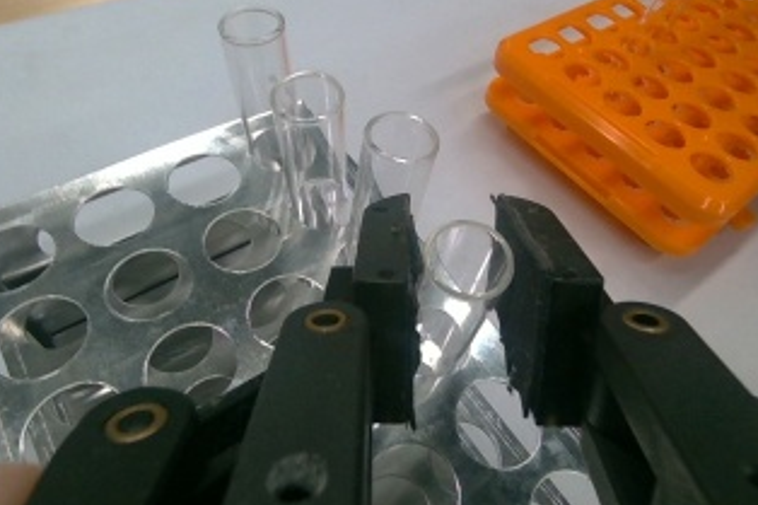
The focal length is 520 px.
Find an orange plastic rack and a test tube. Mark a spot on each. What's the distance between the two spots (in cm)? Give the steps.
Orange plastic rack: at (672, 105), depth ≈ 22.8 cm
Test tube: at (252, 32), depth ≈ 12.4 cm
Offset in the image plane ≈ 15.5 cm
Depth offset = 22.8 − 12.4 = 10.4 cm
Straight-line distance = √(offset in the image plane² + depth offset²) = √(15.5² + 10.4²) = 18.7 cm
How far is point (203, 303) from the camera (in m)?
0.12
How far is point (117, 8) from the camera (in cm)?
29.8
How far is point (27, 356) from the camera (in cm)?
10.6
